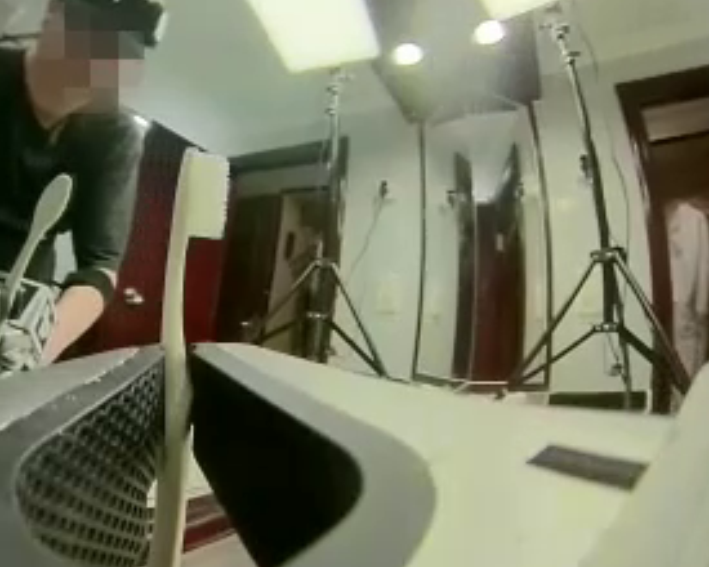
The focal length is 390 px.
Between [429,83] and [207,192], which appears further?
[429,83]

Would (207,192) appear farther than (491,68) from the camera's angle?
No

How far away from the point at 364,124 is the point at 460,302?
3.058 feet

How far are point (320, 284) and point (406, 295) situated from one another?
2.450ft

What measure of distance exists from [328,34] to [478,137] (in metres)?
0.968

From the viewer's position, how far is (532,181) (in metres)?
1.666

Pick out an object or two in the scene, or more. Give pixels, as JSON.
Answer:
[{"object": "slim cream plastic toothbrush", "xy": [181, 326]}]

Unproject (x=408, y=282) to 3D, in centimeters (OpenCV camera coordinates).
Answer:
(22.0, -0.3, 173.3)

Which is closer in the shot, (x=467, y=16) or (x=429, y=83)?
(x=467, y=16)

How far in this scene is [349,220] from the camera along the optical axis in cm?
187.0

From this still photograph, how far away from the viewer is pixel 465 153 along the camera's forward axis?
1.741 metres

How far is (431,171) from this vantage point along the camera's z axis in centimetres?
176.9

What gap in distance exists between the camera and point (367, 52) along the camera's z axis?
104.0 cm

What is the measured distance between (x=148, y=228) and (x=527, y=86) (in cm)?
176.9

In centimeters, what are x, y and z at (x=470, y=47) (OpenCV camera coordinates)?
(46.2, -76.5, 127.2)

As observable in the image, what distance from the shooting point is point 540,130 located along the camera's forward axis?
5.372 ft

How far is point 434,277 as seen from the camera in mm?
1713

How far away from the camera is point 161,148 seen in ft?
5.690
